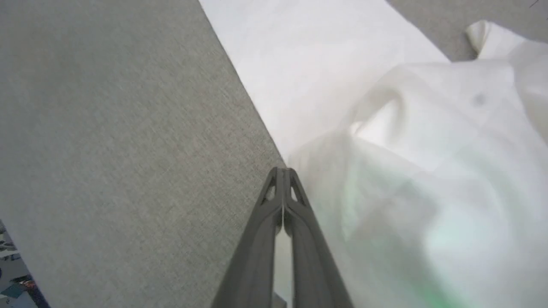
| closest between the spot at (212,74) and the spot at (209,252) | spot at (209,252) |
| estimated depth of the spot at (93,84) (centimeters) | 15 |
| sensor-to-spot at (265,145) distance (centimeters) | 13 |
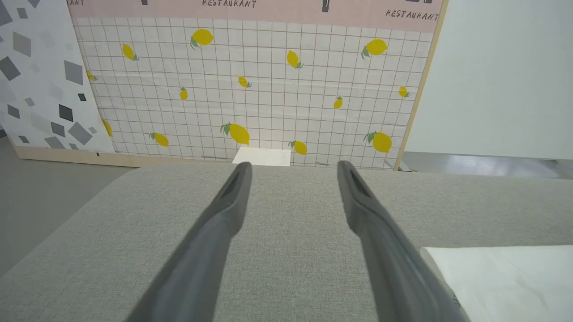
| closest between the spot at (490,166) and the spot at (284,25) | spot at (284,25) |
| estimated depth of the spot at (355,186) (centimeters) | 9 |
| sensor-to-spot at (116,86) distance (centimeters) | 86 |
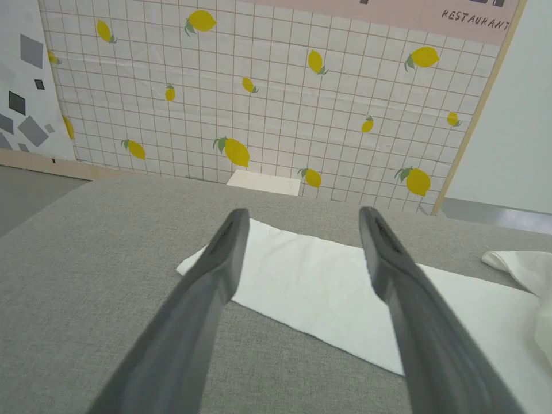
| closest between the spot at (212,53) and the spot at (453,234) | spot at (453,234) |
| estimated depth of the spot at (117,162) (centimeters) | 102 |
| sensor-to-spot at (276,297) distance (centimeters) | 25 |
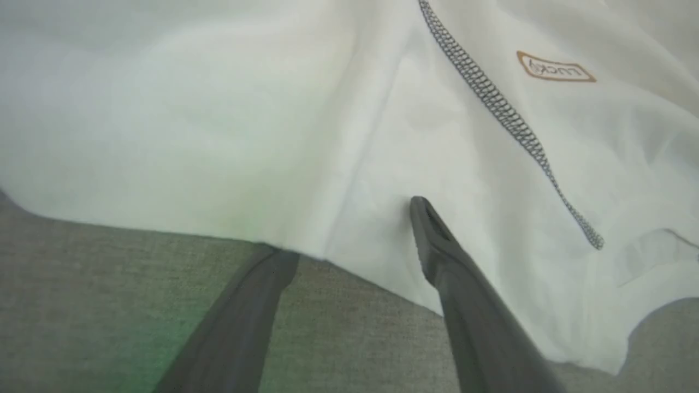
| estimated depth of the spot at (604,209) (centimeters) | 15 |
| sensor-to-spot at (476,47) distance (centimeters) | 15 |
